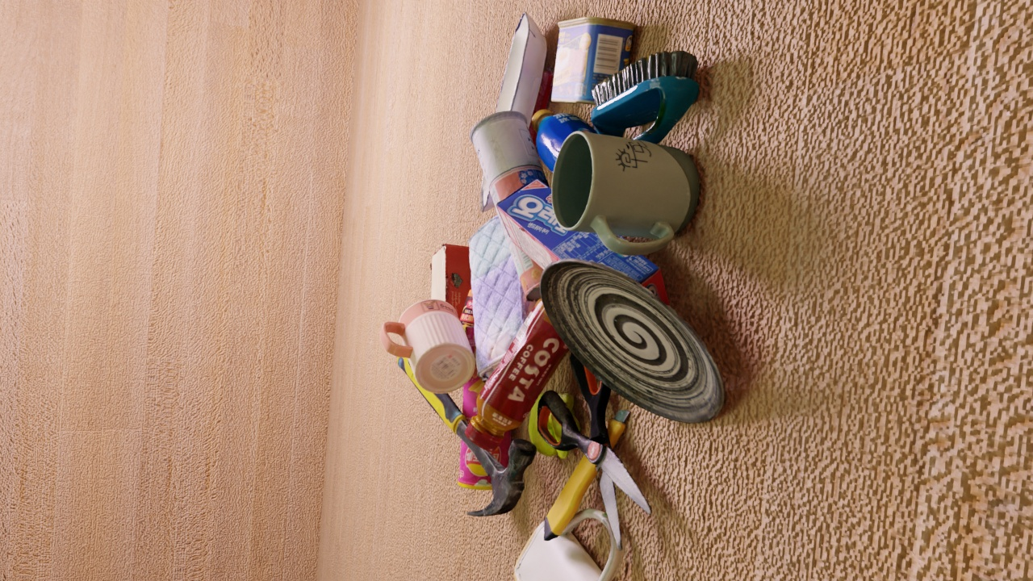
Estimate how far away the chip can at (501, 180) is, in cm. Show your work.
Edges: (502, 111), (531, 301)
Actual size parallel to the image plane ~ 21.9 cm
Size in the image = sqrt((531 - 502)**2 + (301 - 111)**2) = 192 px
Focal length ~ 740 px
Distance from the camera = focal length * actual size / size in the image = 740 * 21.9 / 192 = 84.4 cm
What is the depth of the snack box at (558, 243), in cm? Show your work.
Edges: (513, 192), (667, 303)
Actual size parallel to the image plane ~ 18.0 cm
Size in the image = sqrt((667 - 513)**2 + (303 - 192)**2) = 190 px
Distance from the camera = focal length * actual size / size in the image = 740 * 18.0 / 190 = 70.1 cm
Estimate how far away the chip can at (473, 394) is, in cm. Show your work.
Edges: (473, 322), (469, 488)
Actual size parallel to the image plane ~ 22.2 cm
Size in the image = sqrt((473 - 469)**2 + (488 - 322)**2) = 166 px
Distance from the camera = focal length * actual size / size in the image = 740 * 22.2 / 166 = 99.0 cm
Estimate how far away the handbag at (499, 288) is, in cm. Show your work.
Edges: (488, 220), (497, 365)
Actual size parallel to the image plane ~ 17.9 cm
Size in the image = sqrt((497 - 488)**2 + (365 - 220)**2) = 145 px
Distance from the camera = focal length * actual size / size in the image = 740 * 17.9 / 145 = 91.4 cm
